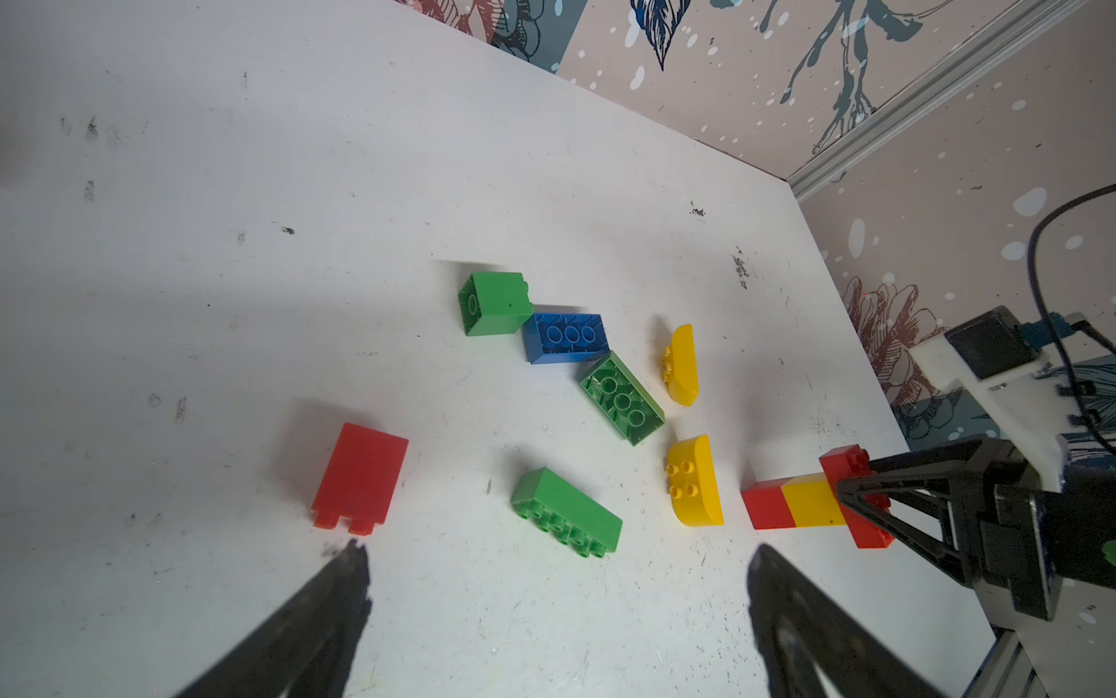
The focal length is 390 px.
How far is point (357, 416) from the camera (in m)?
0.222
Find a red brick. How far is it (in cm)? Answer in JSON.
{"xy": [361, 477], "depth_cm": 18.4}
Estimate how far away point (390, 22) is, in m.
0.353
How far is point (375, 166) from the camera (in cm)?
29.0
